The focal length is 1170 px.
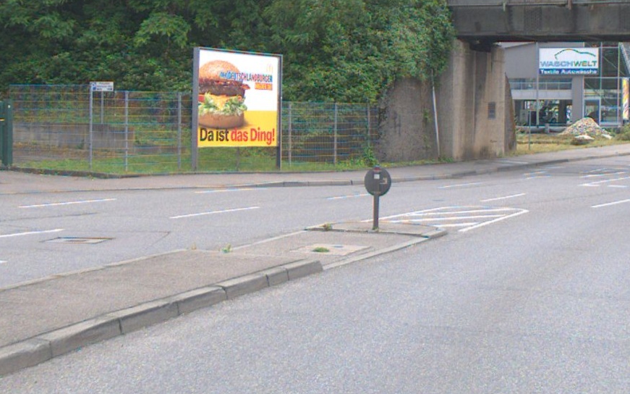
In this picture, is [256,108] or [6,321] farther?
[256,108]

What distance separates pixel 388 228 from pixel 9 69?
27742mm

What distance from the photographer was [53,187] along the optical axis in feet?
86.5

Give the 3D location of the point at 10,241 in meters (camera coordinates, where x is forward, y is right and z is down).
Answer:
(15.56, -4.05, 0.56)

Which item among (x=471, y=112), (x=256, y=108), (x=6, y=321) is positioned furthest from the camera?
(x=471, y=112)

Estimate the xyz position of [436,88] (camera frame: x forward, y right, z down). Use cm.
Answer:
(4374, 456, -387)

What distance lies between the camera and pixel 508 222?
19.7m

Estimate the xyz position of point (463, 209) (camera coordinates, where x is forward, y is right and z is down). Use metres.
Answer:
(22.15, 2.80, 0.23)

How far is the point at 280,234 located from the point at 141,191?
992 centimetres

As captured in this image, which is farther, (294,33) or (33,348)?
(294,33)

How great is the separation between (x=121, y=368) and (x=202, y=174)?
2421 centimetres

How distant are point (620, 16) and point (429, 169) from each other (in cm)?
892

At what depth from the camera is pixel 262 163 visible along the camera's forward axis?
120 ft

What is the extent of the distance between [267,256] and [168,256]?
109 cm

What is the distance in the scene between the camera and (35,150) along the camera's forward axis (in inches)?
1464

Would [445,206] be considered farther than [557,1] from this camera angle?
No

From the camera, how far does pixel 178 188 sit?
28.0 meters

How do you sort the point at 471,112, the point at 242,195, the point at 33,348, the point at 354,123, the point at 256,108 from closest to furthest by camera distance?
the point at 33,348 → the point at 242,195 → the point at 256,108 → the point at 354,123 → the point at 471,112

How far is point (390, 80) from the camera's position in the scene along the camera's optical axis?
40.1m

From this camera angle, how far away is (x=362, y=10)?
40.9 metres

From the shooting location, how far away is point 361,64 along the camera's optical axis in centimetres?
3994

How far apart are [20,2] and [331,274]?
30247mm

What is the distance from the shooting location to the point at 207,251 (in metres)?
13.3
